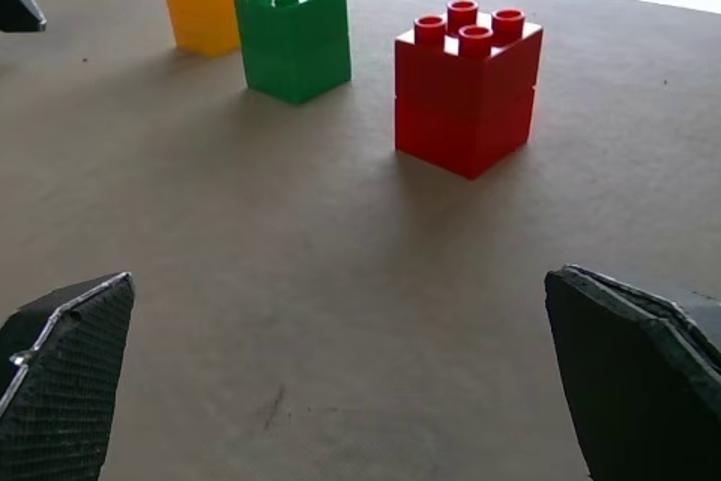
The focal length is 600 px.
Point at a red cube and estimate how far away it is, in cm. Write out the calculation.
Pixel: (464, 89)
Opposite edges: (452, 171), (474, 1)
Size in the image = √((474 − 452)² + (171 − 1)²) = 171 px
Actual size ≈ 5.0 cm
Distance from the camera = focal length × actual size / size in the image = 600 × 5.0 / 171 = 17.5 cm
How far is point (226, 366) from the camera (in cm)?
13.9
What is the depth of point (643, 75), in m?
0.220
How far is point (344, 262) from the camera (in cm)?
16.2
